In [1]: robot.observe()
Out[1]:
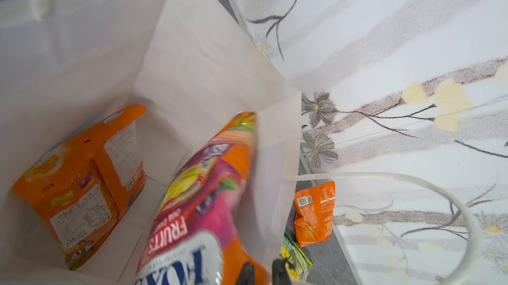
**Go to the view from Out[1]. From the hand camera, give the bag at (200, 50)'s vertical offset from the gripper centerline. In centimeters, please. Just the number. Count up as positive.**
+8.1

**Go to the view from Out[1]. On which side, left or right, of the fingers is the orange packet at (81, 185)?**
left

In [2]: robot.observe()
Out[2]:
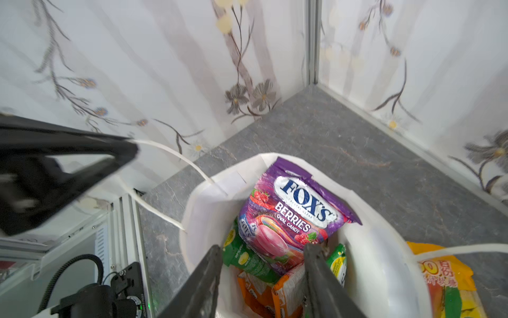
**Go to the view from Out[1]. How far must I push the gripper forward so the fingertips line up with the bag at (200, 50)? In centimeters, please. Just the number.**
10.5

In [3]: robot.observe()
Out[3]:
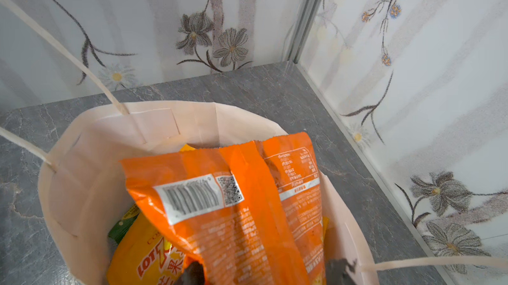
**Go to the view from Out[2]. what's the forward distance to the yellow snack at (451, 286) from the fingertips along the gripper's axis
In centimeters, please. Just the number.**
9.4

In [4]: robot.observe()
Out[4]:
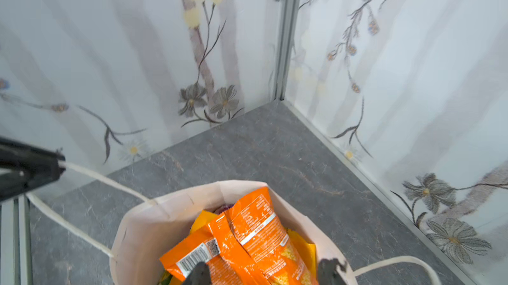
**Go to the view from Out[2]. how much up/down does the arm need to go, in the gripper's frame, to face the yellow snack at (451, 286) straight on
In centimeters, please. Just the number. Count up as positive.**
-19.2

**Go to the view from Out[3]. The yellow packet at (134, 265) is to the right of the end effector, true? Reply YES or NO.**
NO

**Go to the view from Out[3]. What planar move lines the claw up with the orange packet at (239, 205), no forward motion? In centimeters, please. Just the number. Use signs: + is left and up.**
(+1.1, +1.6)

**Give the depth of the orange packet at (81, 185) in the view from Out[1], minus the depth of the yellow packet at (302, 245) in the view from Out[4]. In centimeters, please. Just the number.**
-5.4

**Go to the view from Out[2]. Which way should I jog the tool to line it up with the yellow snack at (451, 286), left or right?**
right

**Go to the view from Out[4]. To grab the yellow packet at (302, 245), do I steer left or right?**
right

